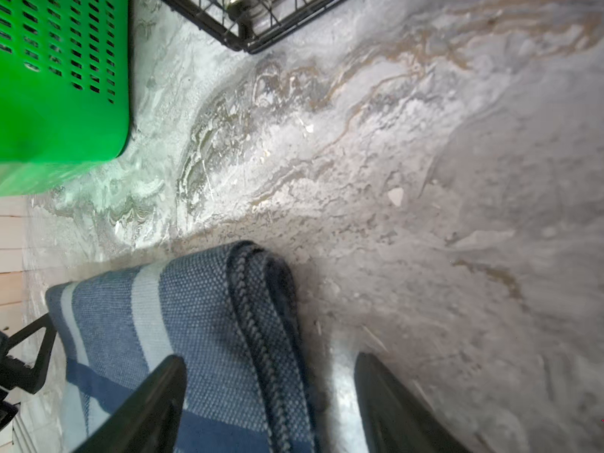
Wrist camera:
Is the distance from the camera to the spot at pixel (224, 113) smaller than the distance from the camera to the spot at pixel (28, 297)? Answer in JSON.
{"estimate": true}

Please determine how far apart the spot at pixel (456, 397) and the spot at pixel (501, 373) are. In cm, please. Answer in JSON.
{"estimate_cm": 1.5}

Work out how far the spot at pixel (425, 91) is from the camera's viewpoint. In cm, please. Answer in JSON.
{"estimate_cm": 9.2}

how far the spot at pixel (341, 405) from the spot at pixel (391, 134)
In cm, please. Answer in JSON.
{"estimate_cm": 10.2}

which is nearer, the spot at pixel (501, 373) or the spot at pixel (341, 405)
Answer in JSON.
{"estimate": "spot at pixel (501, 373)"}

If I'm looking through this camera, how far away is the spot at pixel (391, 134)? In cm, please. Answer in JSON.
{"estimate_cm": 9.8}

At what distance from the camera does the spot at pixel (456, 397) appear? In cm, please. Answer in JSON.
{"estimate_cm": 8.7}

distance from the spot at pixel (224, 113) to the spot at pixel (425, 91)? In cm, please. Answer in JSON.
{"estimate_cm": 10.4}

